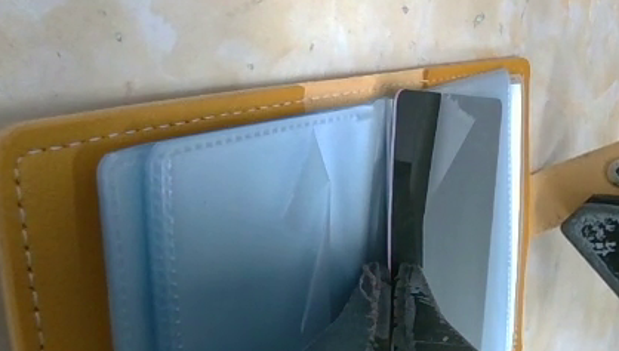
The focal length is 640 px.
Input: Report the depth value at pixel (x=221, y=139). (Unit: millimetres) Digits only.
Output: 106
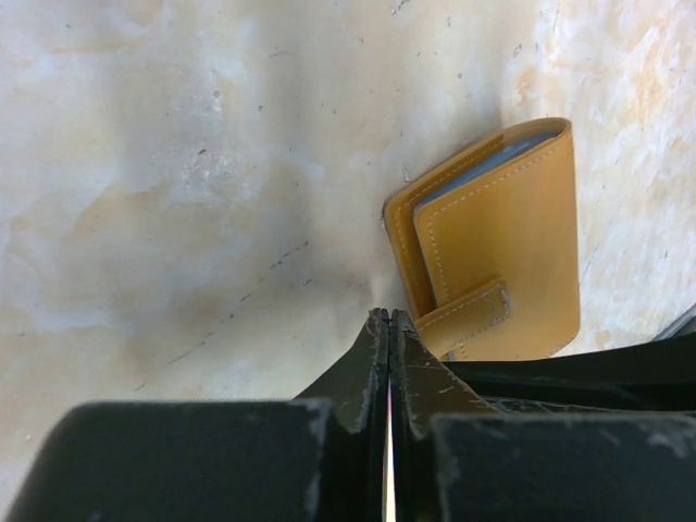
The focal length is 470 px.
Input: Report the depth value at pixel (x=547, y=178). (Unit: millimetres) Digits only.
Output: 161
